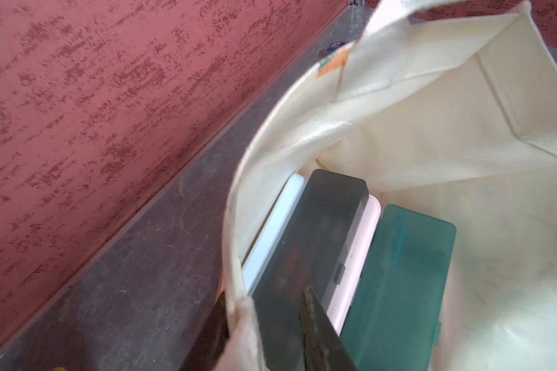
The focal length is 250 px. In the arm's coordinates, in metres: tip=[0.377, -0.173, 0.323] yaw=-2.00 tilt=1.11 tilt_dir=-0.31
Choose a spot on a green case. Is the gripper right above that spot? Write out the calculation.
Green case: pixel (390, 330)
Going straight down, the gripper lands at: (267, 302)
Error right in the picture ≈ 0.073 m
Error up in the picture ≈ 0.002 m
Picture right, in the arm's axes = (cos(yaw), sin(yaw)) = (cos(-2.00), sin(-2.00)) = (-0.416, -0.909)
Picture up, in the arm's axes = (-sin(yaw), cos(yaw)) = (0.909, -0.416)
Move = error right × picture right + error up × picture up = 0.073 × (-0.416, -0.909) + 0.002 × (0.909, -0.416) = (-0.029, -0.067) m
Goal = tip + move = (0.377, -0.173) + (-0.029, -0.067) = (0.348, -0.240) m
Length of the move = √((-0.029)² + (-0.067)²) = 0.073 m
Lined up (within 0.02 m)? 0.073 ≥ 0.02, so no
